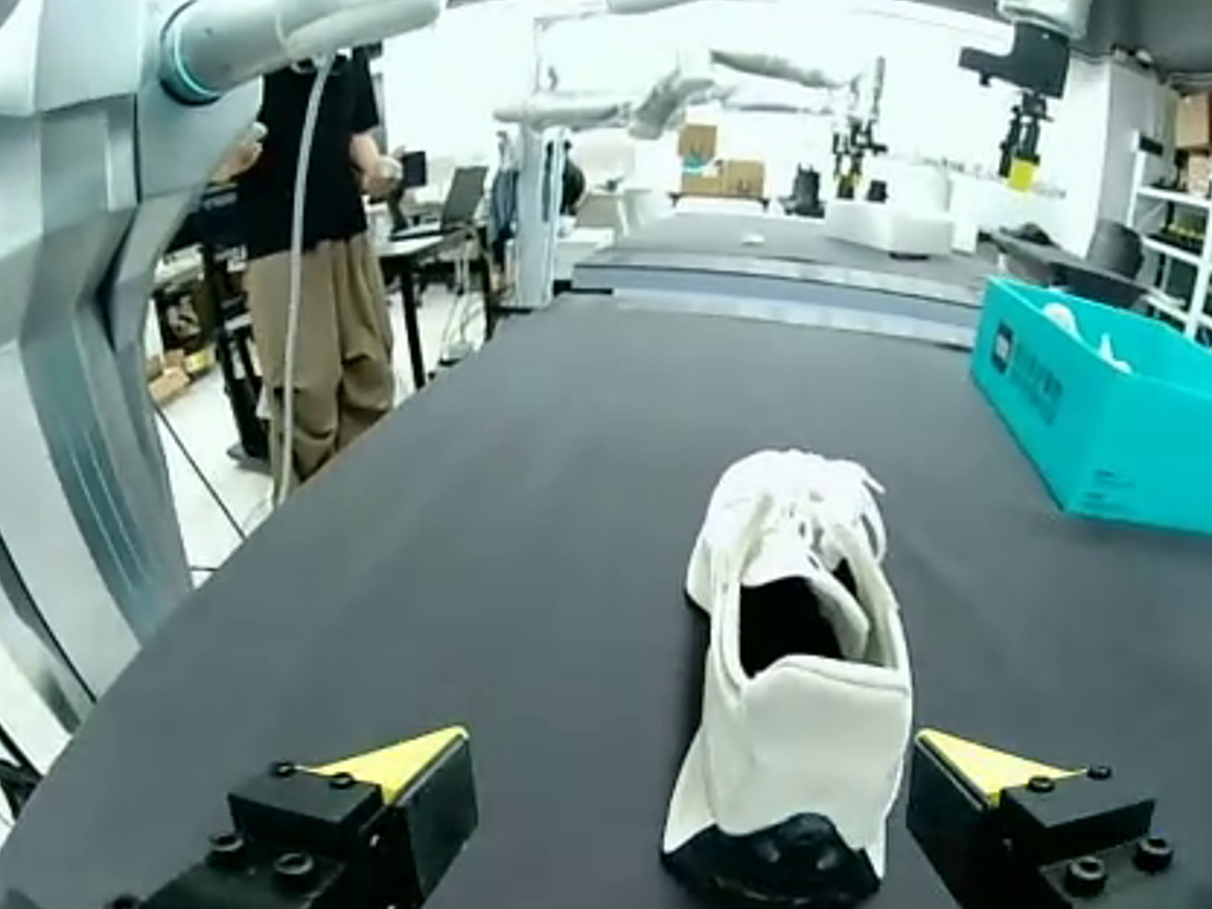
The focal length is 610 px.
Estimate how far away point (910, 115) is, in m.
3.771
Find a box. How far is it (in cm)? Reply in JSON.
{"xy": [1178, 441], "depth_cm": 40.3}
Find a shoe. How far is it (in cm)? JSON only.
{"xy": [788, 779], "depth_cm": 16.8}
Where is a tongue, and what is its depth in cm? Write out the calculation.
Location: (782, 557)
Opposite edges: (755, 547), (869, 629)
Size in the image = sqrt((869 - 755)^2 + (629 - 547)^2) = 140 px
Physical size ≈ 5.7 cm
Depth = focal length * physical size / size in the image = 610 * 5.7 / 140 = 24.8 cm
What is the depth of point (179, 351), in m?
2.698
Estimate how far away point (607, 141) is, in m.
4.108
